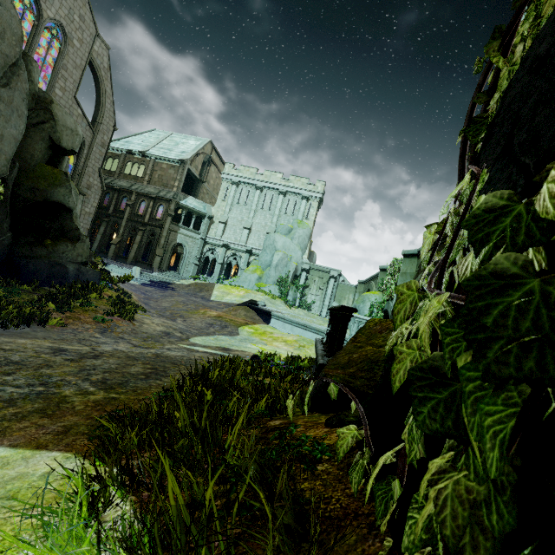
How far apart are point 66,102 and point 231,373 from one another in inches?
1230

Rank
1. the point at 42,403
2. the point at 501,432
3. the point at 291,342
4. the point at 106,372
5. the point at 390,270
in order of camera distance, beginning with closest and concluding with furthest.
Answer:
the point at 501,432, the point at 42,403, the point at 106,372, the point at 291,342, the point at 390,270

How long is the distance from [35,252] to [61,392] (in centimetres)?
890

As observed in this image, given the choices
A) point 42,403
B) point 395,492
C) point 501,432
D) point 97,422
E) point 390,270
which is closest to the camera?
point 501,432

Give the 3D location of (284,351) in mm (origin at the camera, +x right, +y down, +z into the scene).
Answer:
(291, 2924, 10945)

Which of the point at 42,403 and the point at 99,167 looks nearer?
the point at 42,403

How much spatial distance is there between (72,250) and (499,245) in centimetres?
1310

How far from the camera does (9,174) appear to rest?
878cm

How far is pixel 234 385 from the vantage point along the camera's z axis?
13.0 ft

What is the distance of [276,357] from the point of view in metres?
8.08

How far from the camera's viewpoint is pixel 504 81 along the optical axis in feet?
6.04

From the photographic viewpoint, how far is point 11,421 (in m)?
2.66

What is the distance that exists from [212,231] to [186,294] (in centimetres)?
1389

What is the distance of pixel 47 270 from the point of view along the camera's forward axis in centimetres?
997

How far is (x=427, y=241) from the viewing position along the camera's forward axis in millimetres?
1753

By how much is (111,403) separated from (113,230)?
37181 millimetres

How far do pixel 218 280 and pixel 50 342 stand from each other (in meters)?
30.1

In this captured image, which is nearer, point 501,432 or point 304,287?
point 501,432

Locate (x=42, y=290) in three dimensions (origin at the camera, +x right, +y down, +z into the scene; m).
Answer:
(-8.21, 0.47, 9.68)

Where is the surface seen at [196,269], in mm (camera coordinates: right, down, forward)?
(-10473, -1064, 35844)

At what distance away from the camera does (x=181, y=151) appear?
37.4 meters

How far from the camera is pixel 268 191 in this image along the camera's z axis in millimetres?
36906

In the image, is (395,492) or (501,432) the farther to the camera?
(395,492)
